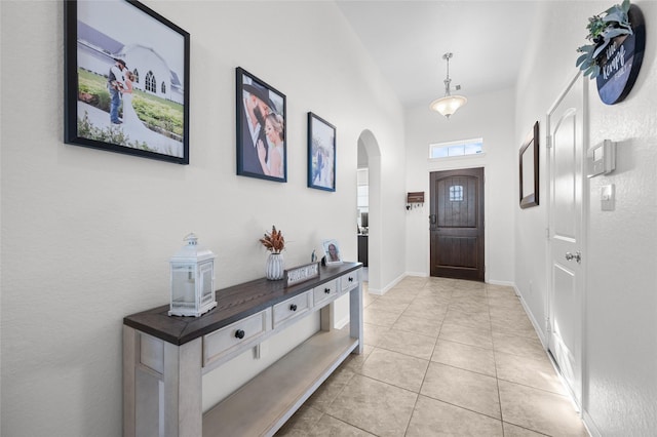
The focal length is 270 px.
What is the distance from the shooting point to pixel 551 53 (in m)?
2.31

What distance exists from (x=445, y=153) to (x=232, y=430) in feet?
17.5

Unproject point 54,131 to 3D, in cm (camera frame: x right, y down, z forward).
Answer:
(-96, -30, 94)

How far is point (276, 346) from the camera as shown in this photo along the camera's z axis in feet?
6.47

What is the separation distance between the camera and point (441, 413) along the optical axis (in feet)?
5.38

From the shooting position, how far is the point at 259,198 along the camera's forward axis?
1.81 m

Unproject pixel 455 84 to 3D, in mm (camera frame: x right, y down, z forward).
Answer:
(2107, -2226, 4480)

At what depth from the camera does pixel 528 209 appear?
3373mm

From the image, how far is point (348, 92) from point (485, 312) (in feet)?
10.3

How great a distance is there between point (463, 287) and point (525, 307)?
3.65 ft

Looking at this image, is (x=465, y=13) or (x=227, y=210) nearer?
(x=227, y=210)

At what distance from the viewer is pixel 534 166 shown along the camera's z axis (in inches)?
112

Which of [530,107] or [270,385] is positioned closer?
[270,385]

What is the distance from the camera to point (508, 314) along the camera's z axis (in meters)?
3.30

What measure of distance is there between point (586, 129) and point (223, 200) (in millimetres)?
2160

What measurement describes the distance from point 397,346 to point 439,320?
0.88 metres

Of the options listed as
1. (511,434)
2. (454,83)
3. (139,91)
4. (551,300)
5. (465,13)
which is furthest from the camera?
(454,83)

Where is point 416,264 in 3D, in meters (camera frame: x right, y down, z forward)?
(1.77, 0.92, 5.45)

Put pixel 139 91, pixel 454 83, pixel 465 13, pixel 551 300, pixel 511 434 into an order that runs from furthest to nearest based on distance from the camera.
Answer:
pixel 454 83 > pixel 465 13 > pixel 551 300 > pixel 511 434 > pixel 139 91

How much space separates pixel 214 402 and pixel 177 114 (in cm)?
154

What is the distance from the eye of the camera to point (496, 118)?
4805 millimetres

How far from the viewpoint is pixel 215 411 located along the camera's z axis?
1440 millimetres
